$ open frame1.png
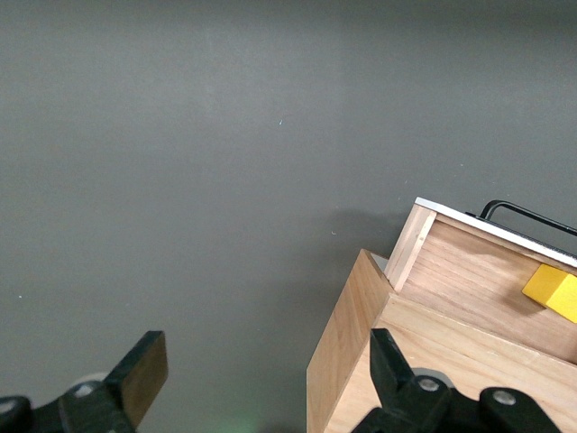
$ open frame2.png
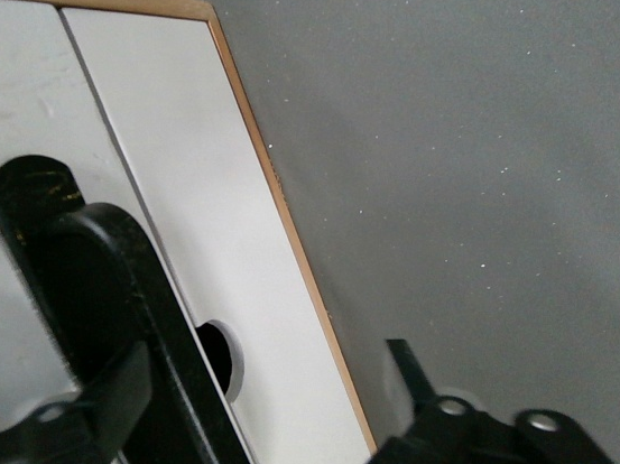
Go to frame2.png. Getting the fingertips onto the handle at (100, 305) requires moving 4.9 centimetres left, 3.5 centimetres up and 2.8 centimetres back.
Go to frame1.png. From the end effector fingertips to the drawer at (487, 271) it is 40.9 centimetres.
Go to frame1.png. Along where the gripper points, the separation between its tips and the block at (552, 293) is 25.7 centimetres.
